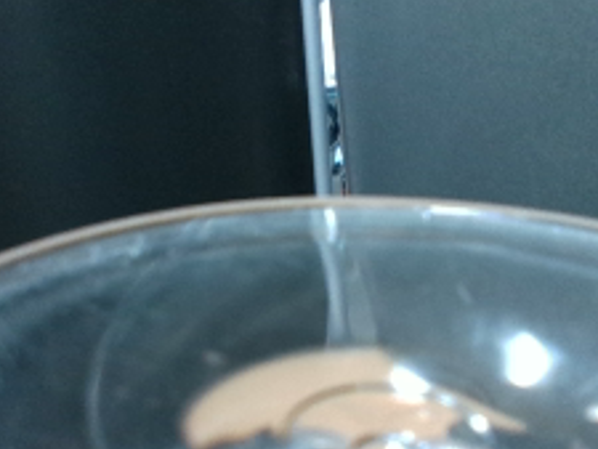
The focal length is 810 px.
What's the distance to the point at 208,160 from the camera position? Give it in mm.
About 694 millimetres.

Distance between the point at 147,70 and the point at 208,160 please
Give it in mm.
About 90 millimetres.

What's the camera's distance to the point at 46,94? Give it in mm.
About 640 millimetres.

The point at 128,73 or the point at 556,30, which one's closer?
The point at 556,30.

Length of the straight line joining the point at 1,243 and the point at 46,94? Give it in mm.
About 126 millimetres.

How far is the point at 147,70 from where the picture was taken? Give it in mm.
About 659 millimetres.

